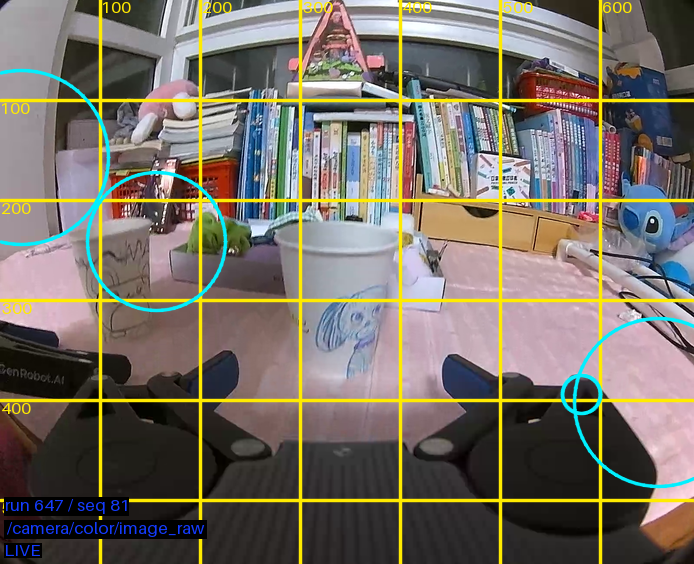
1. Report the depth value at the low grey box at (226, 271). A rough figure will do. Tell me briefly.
About 0.32 metres from the camera.
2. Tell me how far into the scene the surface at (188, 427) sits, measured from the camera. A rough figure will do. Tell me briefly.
Close to 0.06 metres.
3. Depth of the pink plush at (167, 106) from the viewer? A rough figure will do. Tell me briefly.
0.58 metres, roughly.
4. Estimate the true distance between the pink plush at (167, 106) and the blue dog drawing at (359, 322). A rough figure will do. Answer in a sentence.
They're about 0.70 metres apart.
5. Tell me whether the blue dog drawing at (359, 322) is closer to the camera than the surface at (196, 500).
no
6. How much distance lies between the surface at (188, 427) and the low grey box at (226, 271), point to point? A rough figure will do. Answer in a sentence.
The distance is about 0.28 metres.
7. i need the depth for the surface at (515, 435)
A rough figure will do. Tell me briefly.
About 0.05 metres.
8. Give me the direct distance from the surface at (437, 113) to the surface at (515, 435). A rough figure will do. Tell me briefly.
Looks like 0.68 metres.
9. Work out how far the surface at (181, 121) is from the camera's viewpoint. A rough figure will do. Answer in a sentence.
It's roughly 0.58 metres from the lens.
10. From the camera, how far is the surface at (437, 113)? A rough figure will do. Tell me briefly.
0.60 metres or so.
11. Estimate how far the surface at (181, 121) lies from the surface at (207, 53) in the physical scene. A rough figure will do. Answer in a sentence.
I get 0.39 metres.
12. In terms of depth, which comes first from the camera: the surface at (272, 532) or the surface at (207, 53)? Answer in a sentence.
The closer one is the surface at (272, 532).
